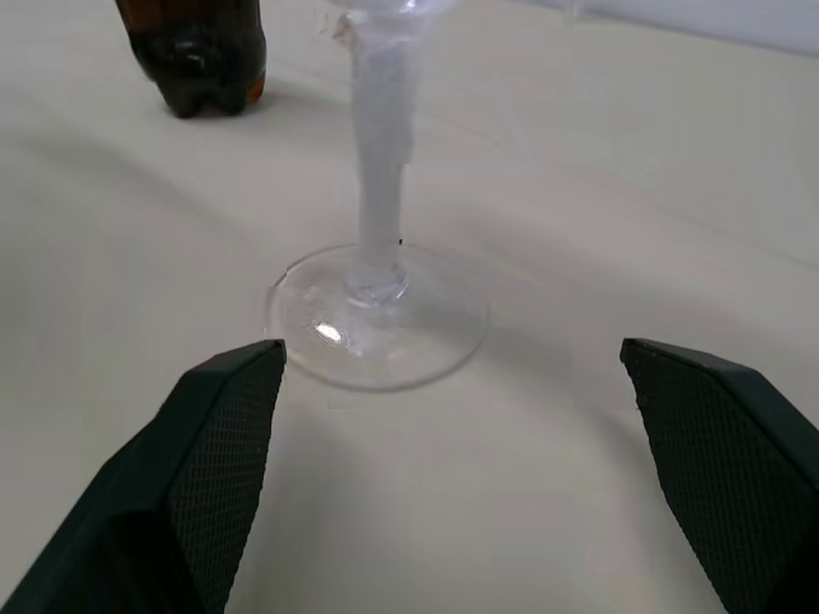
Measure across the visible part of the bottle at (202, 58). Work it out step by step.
True size ≈ 6.3 cm
Opposite edges: (137, 58), (265, 58)
Size in the image = 265 - 137 = 128 px
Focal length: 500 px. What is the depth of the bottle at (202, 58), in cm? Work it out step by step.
Distance from the camera = focal length * true size / size in the image = 500 * 6.3 / 128 = 24.6 cm
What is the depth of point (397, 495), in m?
0.11
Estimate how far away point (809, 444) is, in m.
0.06
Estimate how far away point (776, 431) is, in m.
0.06
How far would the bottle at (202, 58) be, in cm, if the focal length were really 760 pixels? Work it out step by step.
Distance from the camera = focal length * true size / size in the image = 760 * 6.3 / 128 = 37.4 cm
